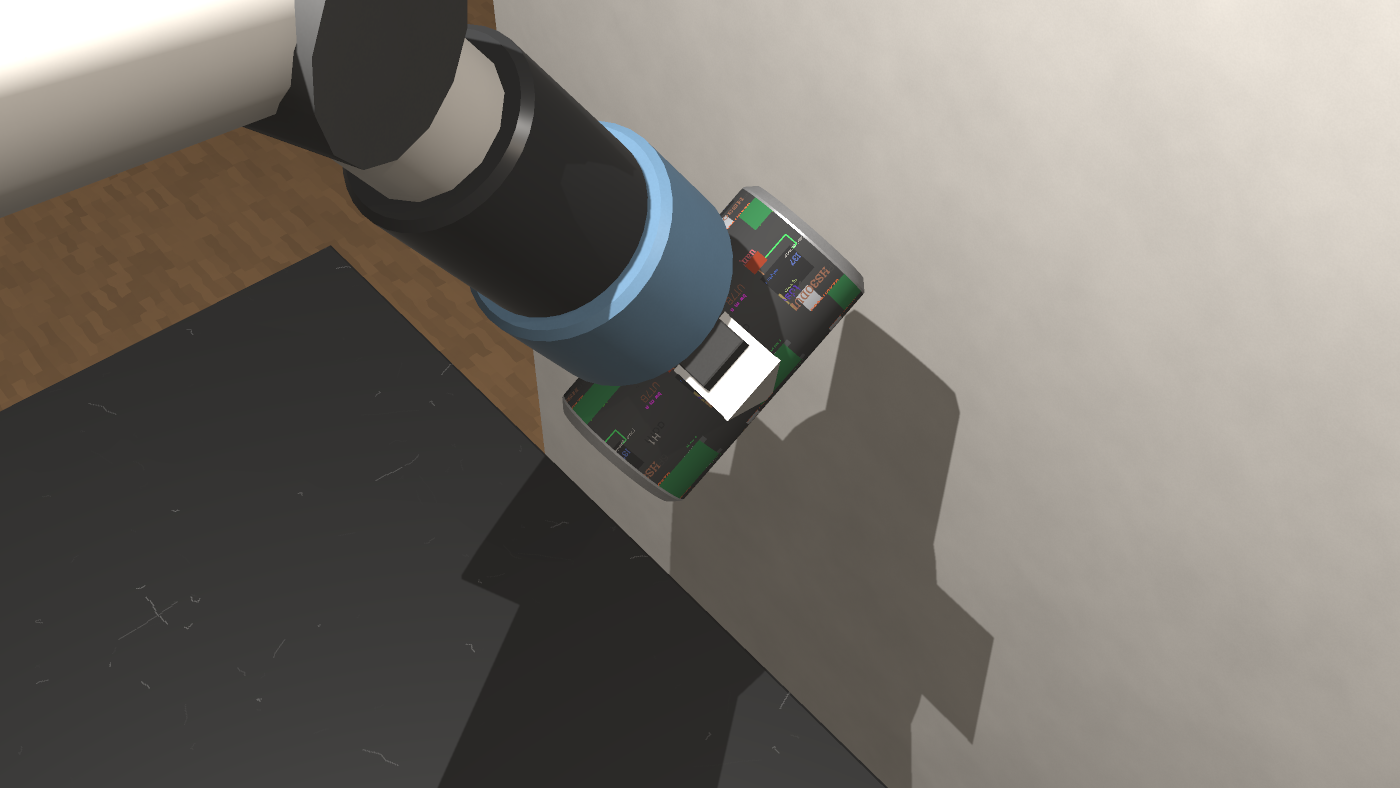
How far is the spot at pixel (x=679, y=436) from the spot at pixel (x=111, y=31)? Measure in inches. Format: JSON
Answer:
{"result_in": 13.5}
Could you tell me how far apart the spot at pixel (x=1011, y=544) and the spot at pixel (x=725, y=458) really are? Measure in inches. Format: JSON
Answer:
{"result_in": 9.9}
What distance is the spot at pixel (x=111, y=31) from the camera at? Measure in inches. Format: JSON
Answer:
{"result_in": 12.6}
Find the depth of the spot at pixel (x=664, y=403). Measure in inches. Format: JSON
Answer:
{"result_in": 24.7}
